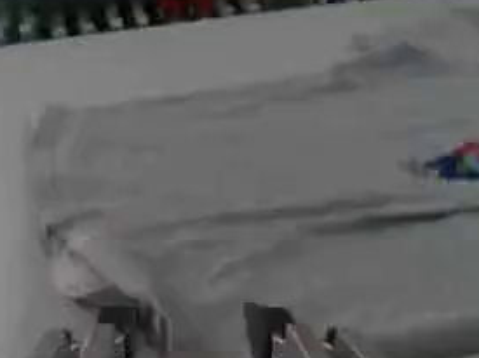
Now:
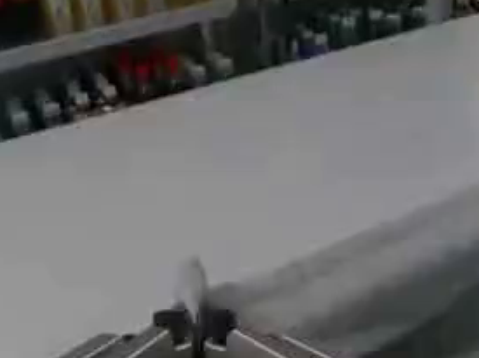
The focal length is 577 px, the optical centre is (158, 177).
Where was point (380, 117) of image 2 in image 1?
[284, 65]
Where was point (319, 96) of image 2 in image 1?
[253, 43]
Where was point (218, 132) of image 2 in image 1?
[162, 60]
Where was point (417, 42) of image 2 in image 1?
[361, 10]
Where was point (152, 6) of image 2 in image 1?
out of view
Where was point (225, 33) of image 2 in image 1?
out of view
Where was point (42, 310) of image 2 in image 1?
out of view
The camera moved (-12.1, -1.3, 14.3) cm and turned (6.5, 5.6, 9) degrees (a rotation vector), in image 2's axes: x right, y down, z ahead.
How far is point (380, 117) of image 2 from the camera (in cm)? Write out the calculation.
Same point in image 1: (284, 65)
Lens distortion: small
With the camera's turn undone = (284, 65) rotated by (-6.5, -5.6, -9) degrees = (211, 119)
Disparity in x = 211 − 380 = -169 px
Pixels from centre = 211 − 158 = 53 px
Depth = (focal length × move right − pixels from centre × move ahead) / disparity = (577 × (-12.1) − 53 × 14.3) / (-169) = (-6981.7 − 757.9) / (-169) = -7739.6 / (-169) = 45.8 cm
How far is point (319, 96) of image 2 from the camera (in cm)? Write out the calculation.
Same point in image 1: (253, 43)
Lens distortion: small
With the camera's turn undone = (253, 43) rotated by (-6.5, -5.6, -9) degrees = (178, 103)
Disparity in x = 178 − 319 = -141 px
Pixels from centre = 178 − 158 = 20 px
Depth = (focal length × move right − pixels from centre × move ahead) / disparity = (577 × (-12.1) − 20 × 14.3) / (-141) = (-6981.7 − 286) / (-141) = -7267.7 / (-141) = 51.5 cm
